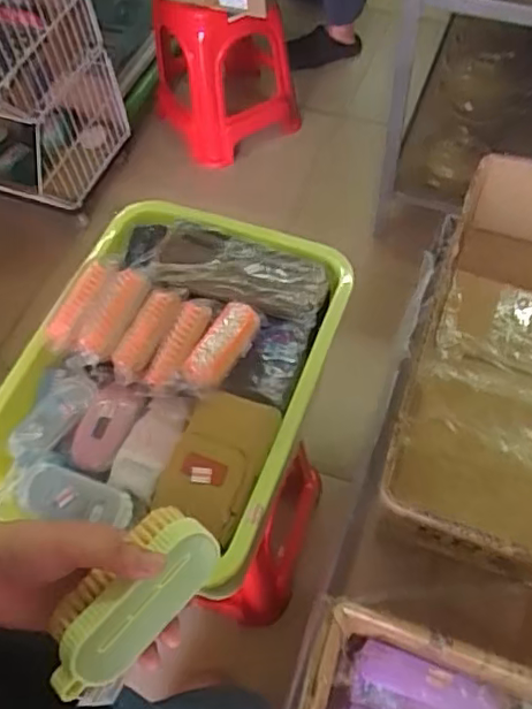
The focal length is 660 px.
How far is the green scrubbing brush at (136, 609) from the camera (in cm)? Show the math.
Edge pixels: (199, 521), (50, 684)
True size parallel to the image plane ~ 15.5 cm
Apparent size = sqrt((199 - 50)**2 + (684 - 521)**2) = 221 px
Distance from the camera = focal length * true size / apparent size = 660 * 15.5 / 221 = 46.3 cm
